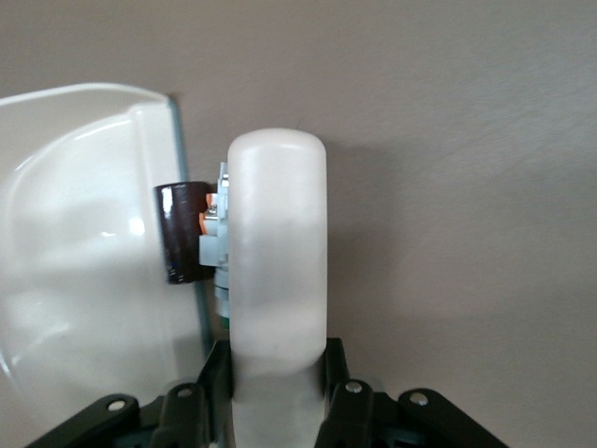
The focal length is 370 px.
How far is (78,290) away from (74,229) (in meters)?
0.04

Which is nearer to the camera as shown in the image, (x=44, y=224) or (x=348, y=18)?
(x=348, y=18)

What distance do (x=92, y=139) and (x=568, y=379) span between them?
282 millimetres

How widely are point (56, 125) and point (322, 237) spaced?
0.18 metres

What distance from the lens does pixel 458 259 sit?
0.585ft

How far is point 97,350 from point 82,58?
0.576ft

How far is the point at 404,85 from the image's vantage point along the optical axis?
17.7 centimetres

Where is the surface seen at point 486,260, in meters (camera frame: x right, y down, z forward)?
(0.091, 0.018, 0.176)

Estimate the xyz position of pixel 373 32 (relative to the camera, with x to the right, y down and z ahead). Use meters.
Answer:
(0.037, -0.094, 0.178)

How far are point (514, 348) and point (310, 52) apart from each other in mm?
179

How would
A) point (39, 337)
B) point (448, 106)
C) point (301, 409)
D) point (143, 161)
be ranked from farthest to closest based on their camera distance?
point (39, 337)
point (143, 161)
point (448, 106)
point (301, 409)

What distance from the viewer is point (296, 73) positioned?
0.19 metres

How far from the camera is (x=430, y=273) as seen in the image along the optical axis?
18.2 centimetres

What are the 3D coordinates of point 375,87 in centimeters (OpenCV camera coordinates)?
(3.8, -6.8, 18.0)

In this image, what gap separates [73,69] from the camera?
21.7cm

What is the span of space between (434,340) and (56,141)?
0.24 metres

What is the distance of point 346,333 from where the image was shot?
194 millimetres

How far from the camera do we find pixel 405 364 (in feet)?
0.62

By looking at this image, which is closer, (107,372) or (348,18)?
(348,18)

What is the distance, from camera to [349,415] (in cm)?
9.8

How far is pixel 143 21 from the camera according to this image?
0.20 m

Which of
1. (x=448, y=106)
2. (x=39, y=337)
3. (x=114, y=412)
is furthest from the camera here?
(x=39, y=337)

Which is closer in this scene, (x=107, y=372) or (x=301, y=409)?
(x=301, y=409)
